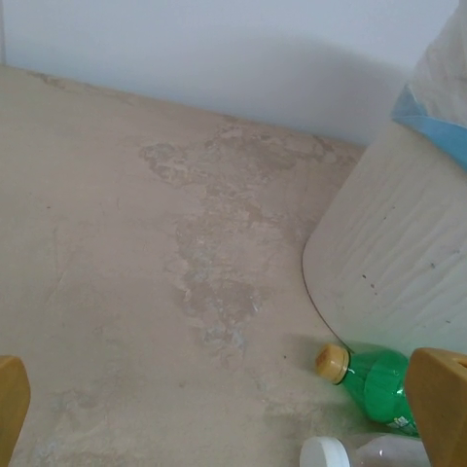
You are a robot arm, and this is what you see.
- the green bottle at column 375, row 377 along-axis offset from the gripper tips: 159 mm
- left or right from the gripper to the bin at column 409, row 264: right
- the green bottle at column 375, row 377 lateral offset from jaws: right by 135 mm
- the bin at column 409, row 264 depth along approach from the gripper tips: 190 mm
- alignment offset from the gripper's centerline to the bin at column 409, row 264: right by 156 mm, then down by 83 mm
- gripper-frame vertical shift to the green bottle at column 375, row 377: down by 175 mm
